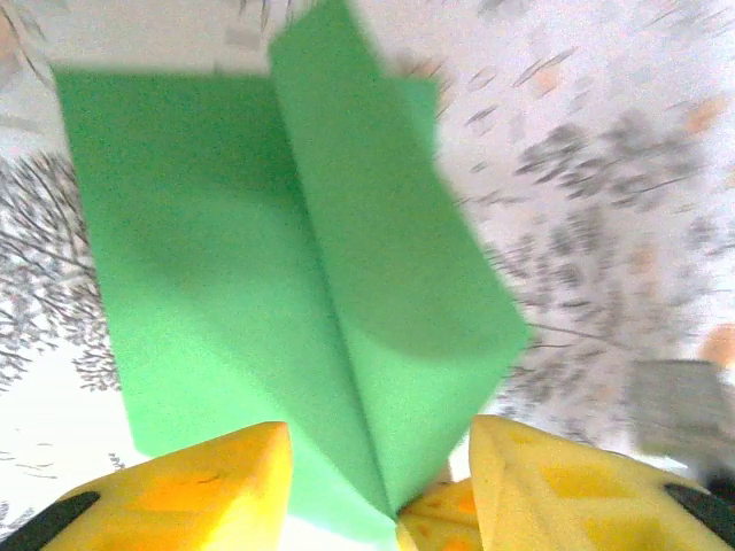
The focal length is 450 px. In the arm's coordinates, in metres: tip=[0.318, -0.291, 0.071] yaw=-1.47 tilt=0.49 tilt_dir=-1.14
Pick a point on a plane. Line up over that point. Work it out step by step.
Plane: pixel (288, 264)
Going straight down, the gripper lands at: (300, 341)
Offset right in the image ≈ -0.002 m
Offset up in the image ≈ 0.025 m
Image right, in the arm's axes = (cos(yaw), sin(yaw)) = (cos(-1.47), sin(-1.47)) = (0.101, -0.995)
Image up, in the arm's axes = (-sin(yaw), cos(yaw)) = (0.995, 0.101)
Move = offset right · image right + offset up · image up = -0.002 · (0.101, -0.995) + 0.025 · (0.995, 0.101) = (0.025, 0.005) m
New position = tip + move = (0.318, -0.291) + (0.025, 0.005) = (0.343, -0.286) m
Distance to move = √(0.025² + 0.005²) = 0.025 m
Already lined up (within 0.02 m)? 0.025 ≥ 0.02, so no
